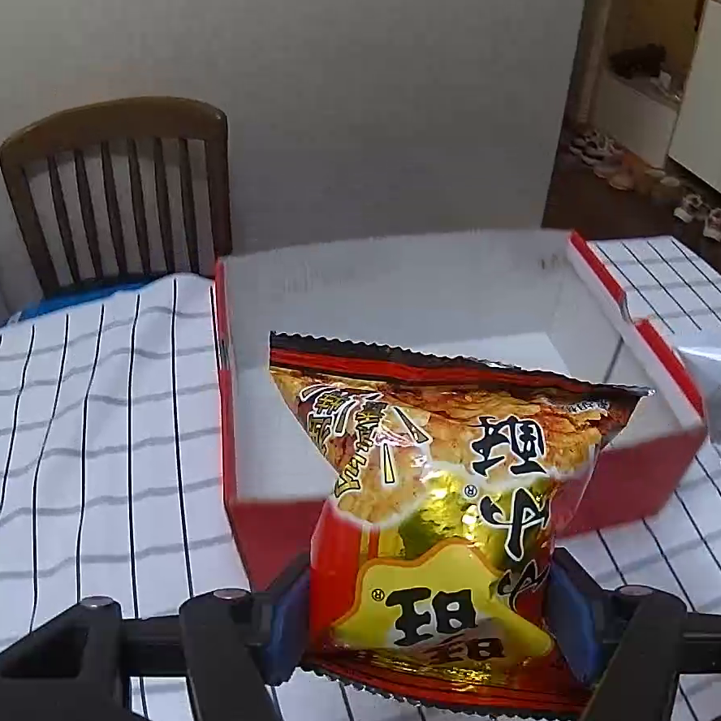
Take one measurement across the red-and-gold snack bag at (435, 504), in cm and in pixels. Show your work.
Actual size ~ 7.5 cm
Edge pixels: (404, 695), (460, 360)
Apparent size = sqrt((460 - 404)**2 + (695 - 360)**2) = 340 px
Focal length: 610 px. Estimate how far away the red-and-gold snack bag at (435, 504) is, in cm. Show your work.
Depth = focal length * actual size / apparent size = 610 * 7.5 / 340 = 13.5 cm
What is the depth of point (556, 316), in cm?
50.5
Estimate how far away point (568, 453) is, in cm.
13.1
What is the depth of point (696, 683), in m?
0.320
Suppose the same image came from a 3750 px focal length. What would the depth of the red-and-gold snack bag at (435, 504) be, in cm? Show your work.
Depth = focal length * actual size / apparent size = 3750 * 7.5 / 340 = 82.7 cm
